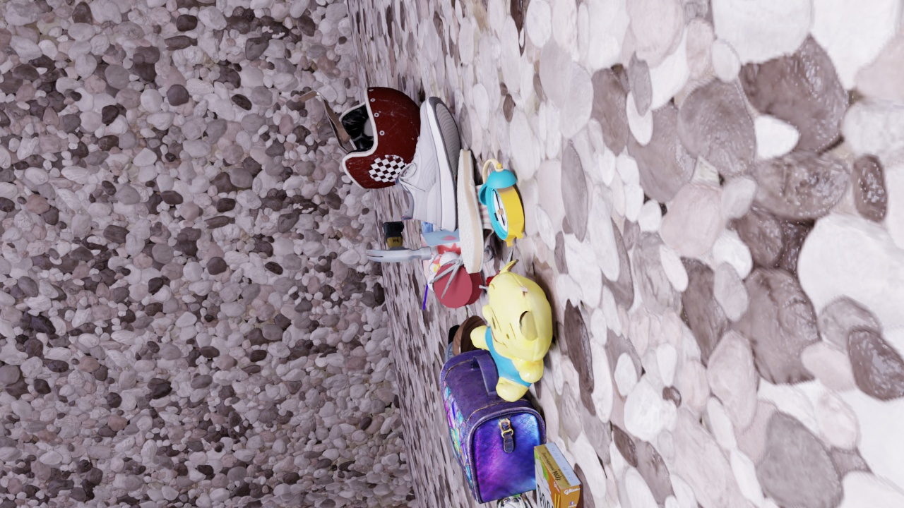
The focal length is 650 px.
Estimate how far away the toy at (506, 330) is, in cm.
91.9
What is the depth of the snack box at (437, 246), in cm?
128.3
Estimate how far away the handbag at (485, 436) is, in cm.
107.8
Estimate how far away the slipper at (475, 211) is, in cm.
109.6
